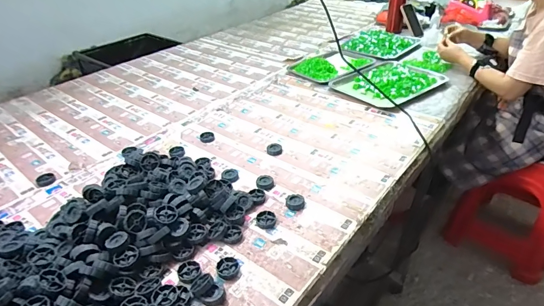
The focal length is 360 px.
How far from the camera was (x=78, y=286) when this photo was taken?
56.1 cm

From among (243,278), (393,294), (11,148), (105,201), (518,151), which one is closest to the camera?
(243,278)

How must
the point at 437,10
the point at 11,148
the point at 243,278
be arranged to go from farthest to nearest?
1. the point at 437,10
2. the point at 11,148
3. the point at 243,278

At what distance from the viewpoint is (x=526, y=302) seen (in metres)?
1.322

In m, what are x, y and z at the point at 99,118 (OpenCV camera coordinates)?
(-0.571, -0.114, 1.202)

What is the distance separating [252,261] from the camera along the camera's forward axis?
0.646 meters

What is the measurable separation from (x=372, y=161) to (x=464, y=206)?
884 millimetres

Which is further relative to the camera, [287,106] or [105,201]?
[287,106]

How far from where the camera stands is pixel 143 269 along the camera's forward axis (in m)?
0.628

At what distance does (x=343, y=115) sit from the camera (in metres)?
1.086

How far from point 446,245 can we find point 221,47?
1.366 m

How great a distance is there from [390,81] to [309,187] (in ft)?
2.001

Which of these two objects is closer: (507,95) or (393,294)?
(507,95)

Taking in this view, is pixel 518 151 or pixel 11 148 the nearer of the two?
pixel 11 148

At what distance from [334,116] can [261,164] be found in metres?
0.315

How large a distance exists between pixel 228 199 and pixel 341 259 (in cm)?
24.7

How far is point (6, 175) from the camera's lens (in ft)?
3.121

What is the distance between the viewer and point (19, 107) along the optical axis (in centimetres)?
138.7

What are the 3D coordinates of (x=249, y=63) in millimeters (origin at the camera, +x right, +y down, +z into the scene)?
(-97, -388, 1562)

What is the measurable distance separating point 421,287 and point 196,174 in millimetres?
1096

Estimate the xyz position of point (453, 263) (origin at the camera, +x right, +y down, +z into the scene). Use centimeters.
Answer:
(74.8, 45.5, 148.7)

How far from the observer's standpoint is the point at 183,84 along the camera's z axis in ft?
4.544

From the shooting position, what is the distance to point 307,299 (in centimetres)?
58.9
